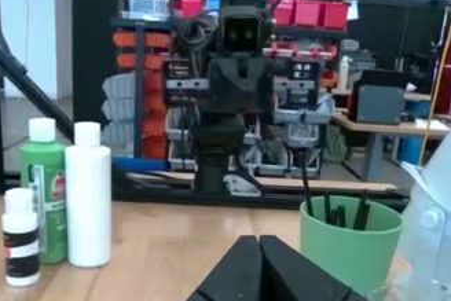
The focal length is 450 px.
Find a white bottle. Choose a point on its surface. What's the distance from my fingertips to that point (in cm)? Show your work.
Where the fingertips would meet: pixel (255, 253), depth ≈ 10.9 cm
White bottle: pixel (87, 155), depth ≈ 47.7 cm
Forward = object depth − fingertip depth = 47.7 − 10.9 = 36.8 cm
Right of the fingertips ≈ -14.4 cm
Down from the fingertips ≈ -4.1 cm
Straight-line distance = √(forward² + right² + down²) = √(36.8² + (-14.4)² + (-4.1)²) = 39.7 cm
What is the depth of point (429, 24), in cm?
436.2
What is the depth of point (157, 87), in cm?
258.9
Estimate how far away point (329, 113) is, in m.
2.210
